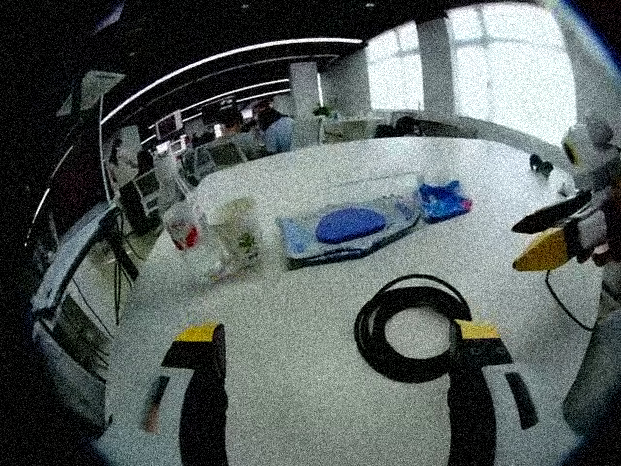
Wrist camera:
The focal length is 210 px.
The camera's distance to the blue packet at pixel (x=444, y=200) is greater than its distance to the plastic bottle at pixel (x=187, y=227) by 5.7 in.
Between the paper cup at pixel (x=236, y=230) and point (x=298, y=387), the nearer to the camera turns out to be point (x=298, y=387).
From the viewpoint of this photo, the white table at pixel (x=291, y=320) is 7.8 in away.
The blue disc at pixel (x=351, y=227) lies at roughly 11.9 in from the camera.
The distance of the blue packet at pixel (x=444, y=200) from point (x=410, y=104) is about 142.5 in.
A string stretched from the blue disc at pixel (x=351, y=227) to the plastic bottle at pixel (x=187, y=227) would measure 8.8 in.
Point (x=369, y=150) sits 30.6 in from the camera.
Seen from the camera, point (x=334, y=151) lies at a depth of 31.8 in.
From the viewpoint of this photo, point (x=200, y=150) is 75.8 in away.
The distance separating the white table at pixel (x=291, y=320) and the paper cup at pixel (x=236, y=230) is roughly 4.9 in.
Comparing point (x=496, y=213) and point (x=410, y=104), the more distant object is point (x=410, y=104).
